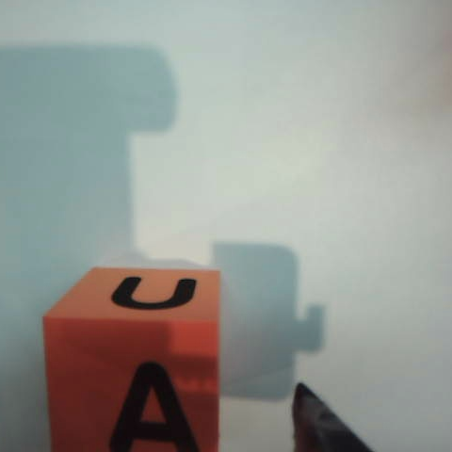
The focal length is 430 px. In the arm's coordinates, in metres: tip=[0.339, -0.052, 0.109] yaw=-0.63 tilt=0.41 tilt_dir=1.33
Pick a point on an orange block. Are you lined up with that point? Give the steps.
Orange block: pixel (133, 362)
Where the gripper would land: (148, 347)
Offset right in the image ≈ -0.004 m
Offset up in the image ≈ -0.004 m
Image right, in the arm's axes = (cos(yaw), sin(yaw)) = (cos(-0.63), sin(-0.63)) = (0.808, -0.589)
Image up, in the arm's axes = (-sin(yaw), cos(yaw)) = (0.589, 0.808)
Move = offset right · image right + offset up · image up = -0.004 · (0.808, -0.589) + (-0.004) · (0.589, 0.808) = (-0.006, -0.001) m
New position = tip + move = (0.339, -0.052) + (-0.006, -0.001) = (0.333, -0.053) m
Distance to move = √((-0.006)² + (-0.001)²) = 0.006 m
Lined up (within 0.02 m)? 0.006 < 0.02, so yes
